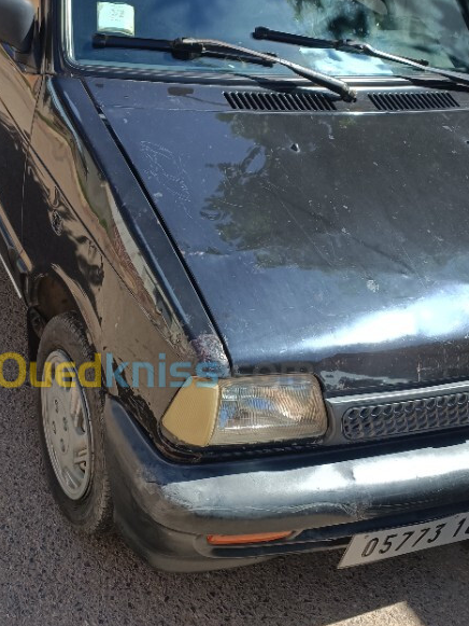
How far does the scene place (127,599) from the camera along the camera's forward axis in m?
2.91

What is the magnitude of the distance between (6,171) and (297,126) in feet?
3.46

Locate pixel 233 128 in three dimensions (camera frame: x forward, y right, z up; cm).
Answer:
(293, 0, 54)

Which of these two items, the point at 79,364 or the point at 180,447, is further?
the point at 79,364

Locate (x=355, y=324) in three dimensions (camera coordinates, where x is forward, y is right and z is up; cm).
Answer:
(244, 30, -3)

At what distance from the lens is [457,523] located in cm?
274

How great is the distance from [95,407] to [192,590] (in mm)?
727

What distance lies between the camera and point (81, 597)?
2877mm

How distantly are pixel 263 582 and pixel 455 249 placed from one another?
1.19 meters

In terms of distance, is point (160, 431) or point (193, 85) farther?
point (193, 85)

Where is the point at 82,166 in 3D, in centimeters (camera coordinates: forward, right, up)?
(274, -43, 41)

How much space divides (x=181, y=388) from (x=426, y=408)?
26.1 inches

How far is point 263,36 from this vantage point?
3.25m

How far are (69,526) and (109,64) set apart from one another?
4.81ft

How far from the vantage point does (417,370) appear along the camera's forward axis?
8.15ft

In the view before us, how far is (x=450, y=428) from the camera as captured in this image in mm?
2604

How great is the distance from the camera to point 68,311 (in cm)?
293

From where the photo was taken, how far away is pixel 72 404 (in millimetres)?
2921

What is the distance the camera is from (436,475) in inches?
100

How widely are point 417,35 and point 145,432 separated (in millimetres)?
1986

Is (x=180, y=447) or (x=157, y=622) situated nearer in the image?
(x=180, y=447)
